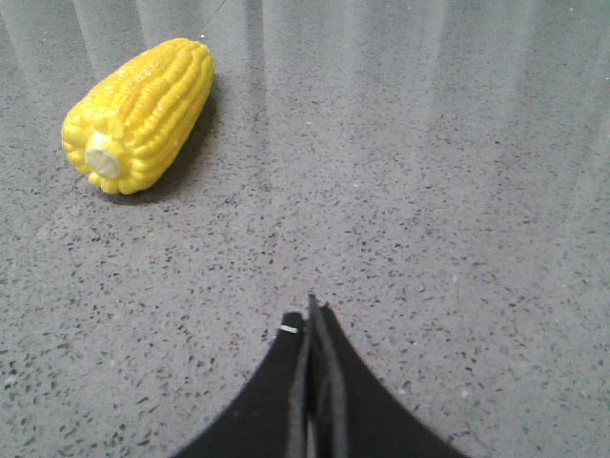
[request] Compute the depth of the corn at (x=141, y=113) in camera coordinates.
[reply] 22.5 cm.
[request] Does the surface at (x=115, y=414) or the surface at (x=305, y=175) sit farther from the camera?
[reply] The surface at (x=305, y=175).
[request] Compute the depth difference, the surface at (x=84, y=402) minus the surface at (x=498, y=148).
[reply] -13.5 cm.
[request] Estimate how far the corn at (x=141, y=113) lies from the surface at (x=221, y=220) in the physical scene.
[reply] 6.3 cm.
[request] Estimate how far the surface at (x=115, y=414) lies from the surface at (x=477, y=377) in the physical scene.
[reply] 11.8 cm.
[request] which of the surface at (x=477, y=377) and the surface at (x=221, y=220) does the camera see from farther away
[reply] The surface at (x=221, y=220).
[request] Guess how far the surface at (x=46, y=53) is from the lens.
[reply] 42.7 cm.
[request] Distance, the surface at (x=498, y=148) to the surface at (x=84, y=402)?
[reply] 25.3 cm.
